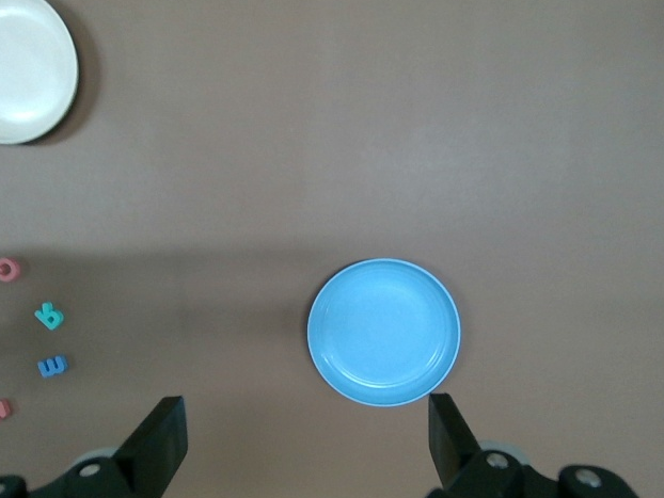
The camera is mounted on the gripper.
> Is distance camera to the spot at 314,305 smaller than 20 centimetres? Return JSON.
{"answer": false}
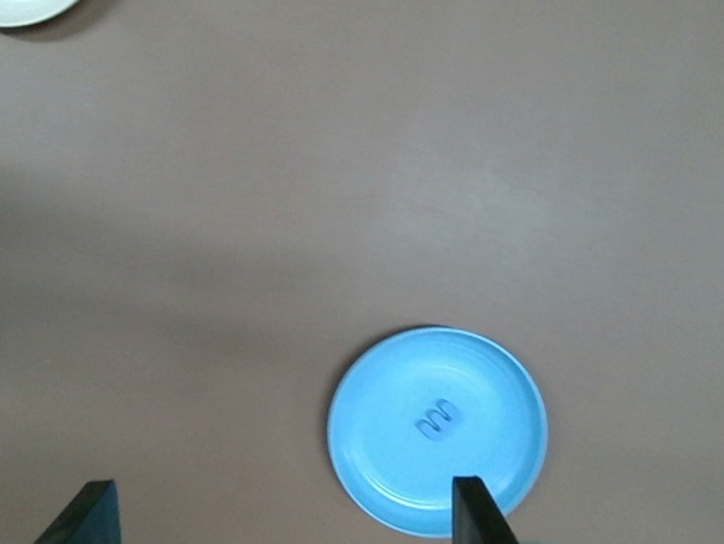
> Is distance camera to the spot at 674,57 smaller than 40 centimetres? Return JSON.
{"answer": false}
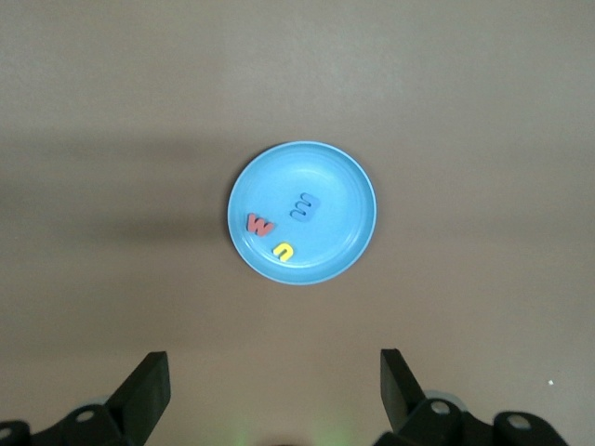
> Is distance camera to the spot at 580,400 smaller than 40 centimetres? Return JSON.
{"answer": false}
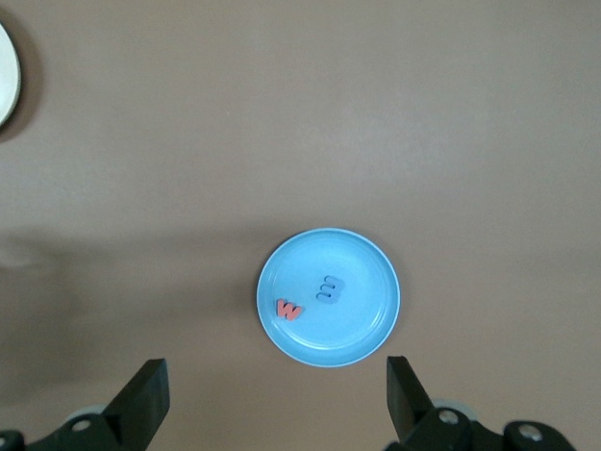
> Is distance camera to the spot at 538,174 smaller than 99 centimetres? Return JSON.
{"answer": true}
